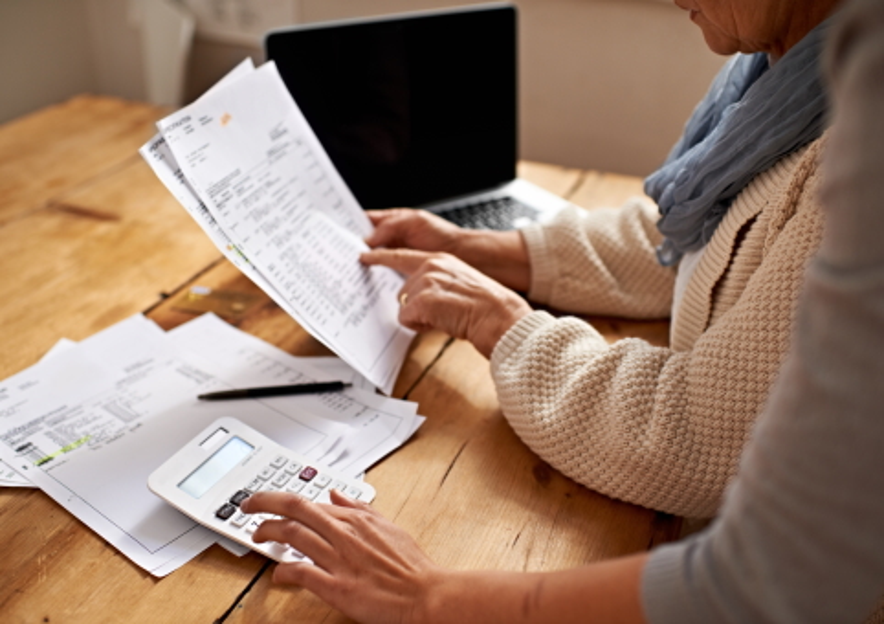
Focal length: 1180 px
Quick one: the pen on table at (277, 391) or the paper with charts at (285, 217), which is bigger?

paper with charts

How far away from the viewer does the calculator at (243, 476) sit (centimeters)? No need to be exact.

92

Please report the distance between the lens and the pen on table at (277, 391). Use centimeters. No need to be exact.

103

Along whichever side is longest, how long is the calculator at (243, 476) (centimeters)? No need to be exact.

17

If you stretched a string from the calculator at (243, 476) straight to the pen on table at (277, 391), how long would it be (centimeters)? No need to be exact.

13

